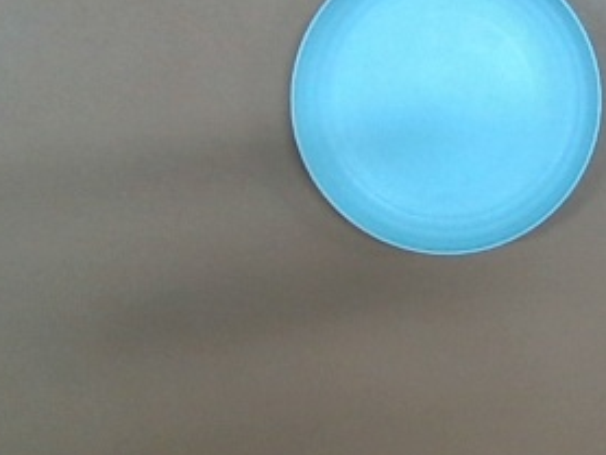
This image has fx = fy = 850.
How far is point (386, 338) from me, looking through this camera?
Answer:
Approximately 24in.
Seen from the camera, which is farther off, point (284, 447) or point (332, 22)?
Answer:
Point (284, 447).
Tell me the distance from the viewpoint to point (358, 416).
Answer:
Approximately 24in.
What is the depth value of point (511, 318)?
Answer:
Approximately 23in.
